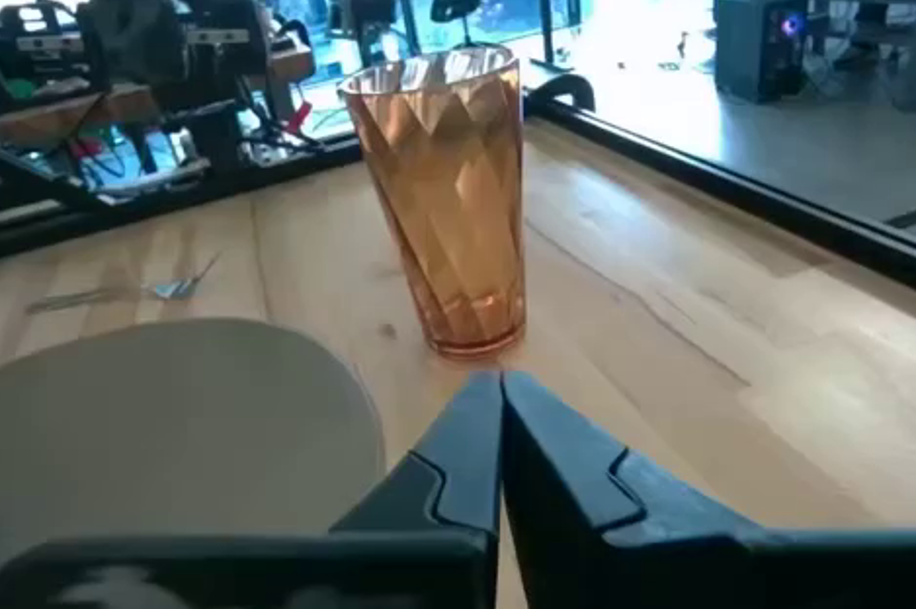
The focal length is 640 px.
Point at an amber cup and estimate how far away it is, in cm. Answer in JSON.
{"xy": [434, 104], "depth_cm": 29.2}
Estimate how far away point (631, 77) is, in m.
4.141
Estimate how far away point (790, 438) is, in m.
0.278
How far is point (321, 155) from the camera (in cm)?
72.5
